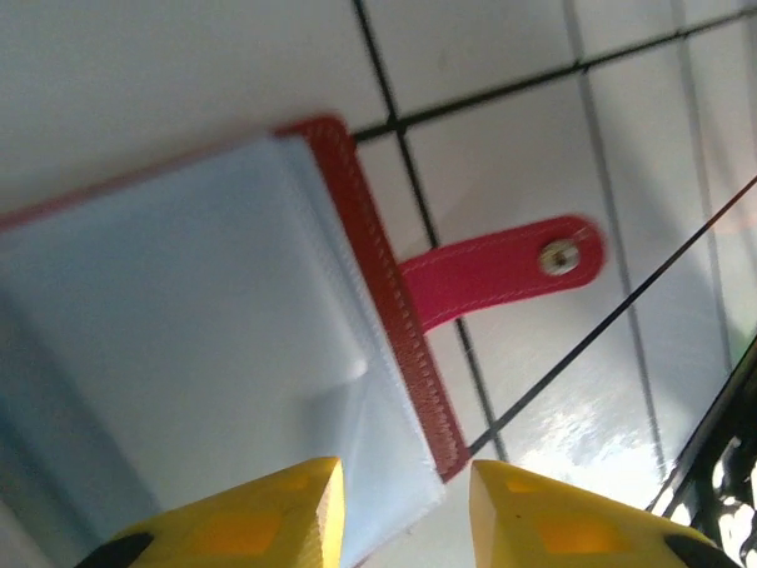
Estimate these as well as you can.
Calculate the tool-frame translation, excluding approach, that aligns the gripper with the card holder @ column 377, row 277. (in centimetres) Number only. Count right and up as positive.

[-0.7, 2.4]

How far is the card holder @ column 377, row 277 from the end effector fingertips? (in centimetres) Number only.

4.9

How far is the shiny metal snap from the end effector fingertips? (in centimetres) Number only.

7.5

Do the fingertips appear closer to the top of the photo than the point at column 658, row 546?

yes

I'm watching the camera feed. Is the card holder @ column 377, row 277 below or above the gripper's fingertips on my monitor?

above

